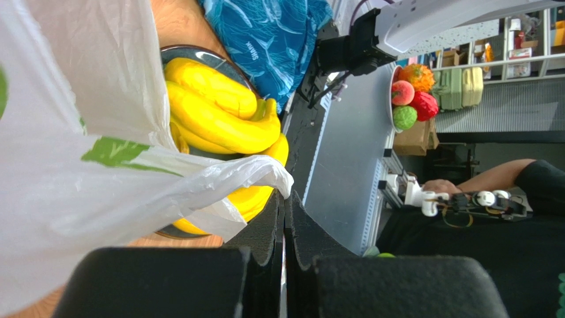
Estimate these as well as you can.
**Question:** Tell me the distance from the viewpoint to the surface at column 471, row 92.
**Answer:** ~358.1 centimeters

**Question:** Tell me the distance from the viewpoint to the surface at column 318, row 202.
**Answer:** ~58.3 centimeters

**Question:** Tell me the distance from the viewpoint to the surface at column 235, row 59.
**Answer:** ~37.5 centimeters

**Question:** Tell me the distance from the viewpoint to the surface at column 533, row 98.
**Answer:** ~354.4 centimeters

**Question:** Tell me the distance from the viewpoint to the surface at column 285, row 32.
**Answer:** ~44.0 centimeters

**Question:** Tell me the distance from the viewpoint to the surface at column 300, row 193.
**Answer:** ~52.7 centimeters

